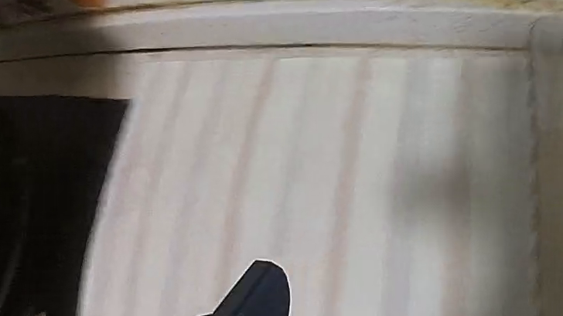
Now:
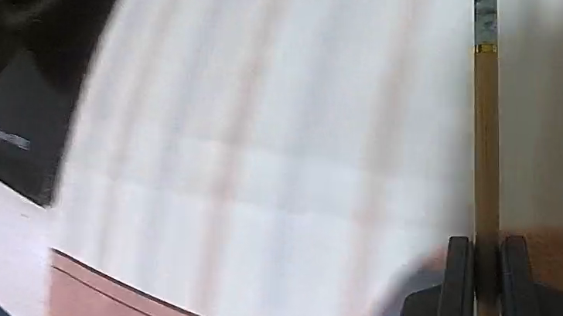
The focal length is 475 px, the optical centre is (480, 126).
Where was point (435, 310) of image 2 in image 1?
on the gripper
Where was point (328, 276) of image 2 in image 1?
out of view
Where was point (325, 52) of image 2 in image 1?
out of view
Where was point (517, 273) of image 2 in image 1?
on the gripper
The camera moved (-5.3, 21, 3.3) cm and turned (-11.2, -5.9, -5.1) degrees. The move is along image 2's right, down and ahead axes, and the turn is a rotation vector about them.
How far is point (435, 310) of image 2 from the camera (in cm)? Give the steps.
In image 1: it moves with the camera, so can't triangulate
Depth ≈ 8.0 cm
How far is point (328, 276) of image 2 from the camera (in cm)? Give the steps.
In image 1: out of view, so can't triangulate
Depth ≈ 20.0 cm
